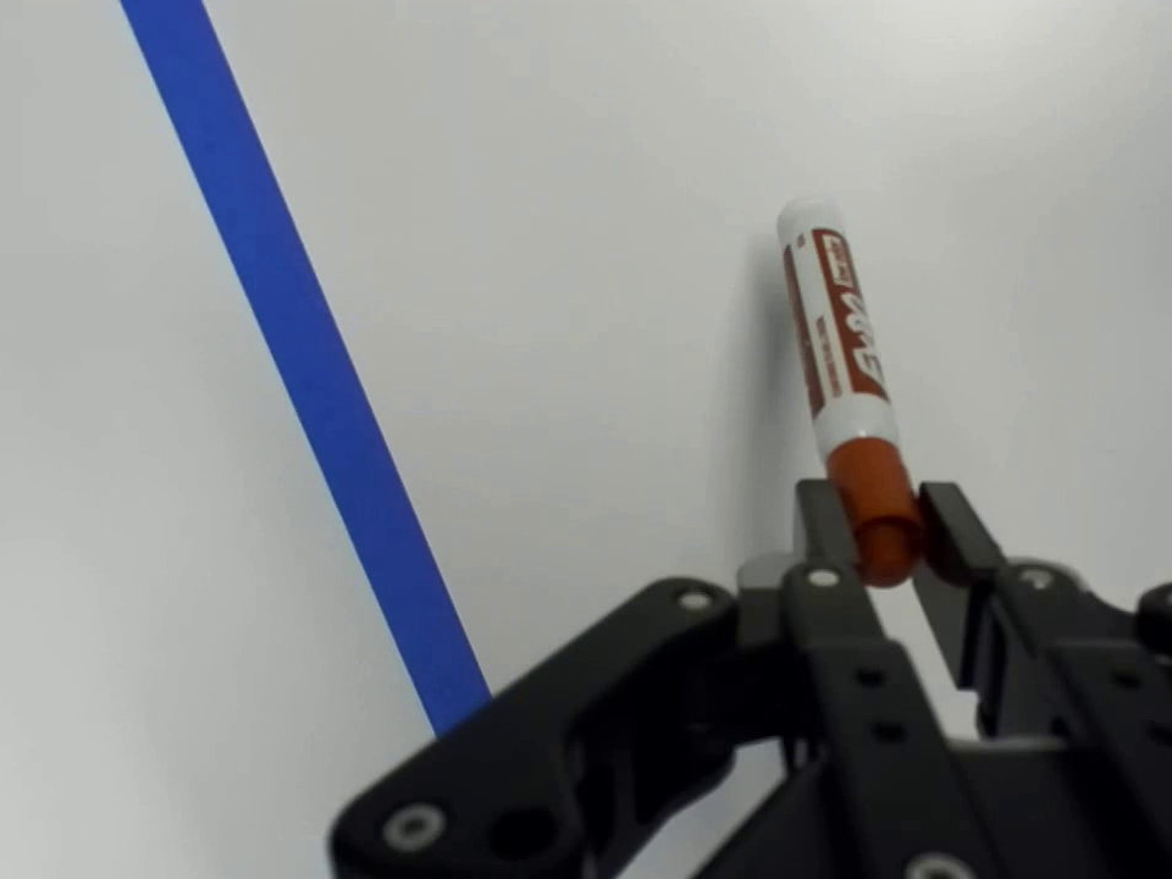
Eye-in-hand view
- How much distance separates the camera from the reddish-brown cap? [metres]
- 0.172 metres
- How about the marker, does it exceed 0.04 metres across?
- no
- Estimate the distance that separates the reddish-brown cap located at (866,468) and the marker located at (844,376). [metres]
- 0.028 metres
